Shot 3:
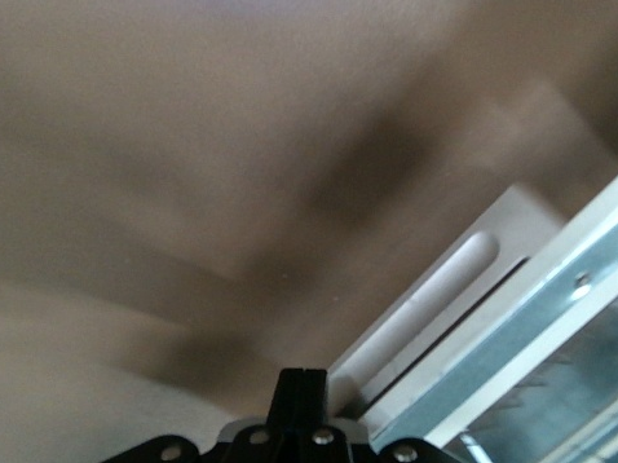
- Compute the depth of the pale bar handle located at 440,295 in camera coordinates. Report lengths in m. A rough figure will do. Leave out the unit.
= 0.17
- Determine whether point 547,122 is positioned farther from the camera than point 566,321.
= Yes.
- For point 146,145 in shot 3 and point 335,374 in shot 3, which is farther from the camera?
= point 335,374 in shot 3
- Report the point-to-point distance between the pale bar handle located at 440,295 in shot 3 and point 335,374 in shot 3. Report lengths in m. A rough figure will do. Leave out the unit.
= 0.04
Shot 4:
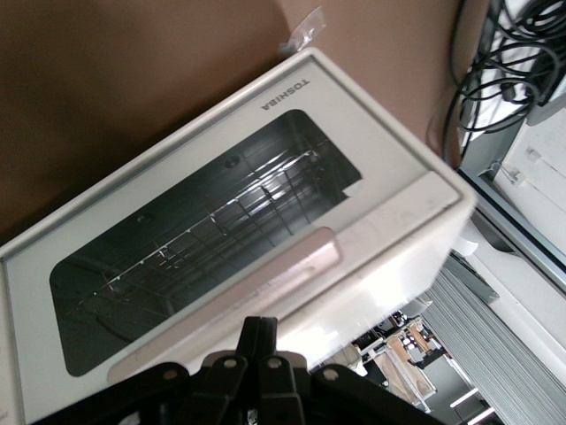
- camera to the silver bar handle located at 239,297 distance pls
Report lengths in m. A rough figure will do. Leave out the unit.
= 0.17
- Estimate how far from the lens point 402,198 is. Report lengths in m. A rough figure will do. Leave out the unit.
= 0.20
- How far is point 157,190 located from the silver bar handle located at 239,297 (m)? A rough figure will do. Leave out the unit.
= 0.13
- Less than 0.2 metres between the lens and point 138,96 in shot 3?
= Yes.
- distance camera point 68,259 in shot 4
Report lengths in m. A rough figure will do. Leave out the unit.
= 0.25
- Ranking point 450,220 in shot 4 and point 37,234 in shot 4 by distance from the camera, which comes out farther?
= point 37,234 in shot 4
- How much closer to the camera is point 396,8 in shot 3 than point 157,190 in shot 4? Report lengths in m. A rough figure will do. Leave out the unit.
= 0.11
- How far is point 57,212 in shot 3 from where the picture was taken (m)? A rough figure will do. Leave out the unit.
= 0.15
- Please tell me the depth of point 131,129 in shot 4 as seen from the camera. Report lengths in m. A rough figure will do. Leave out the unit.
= 0.28
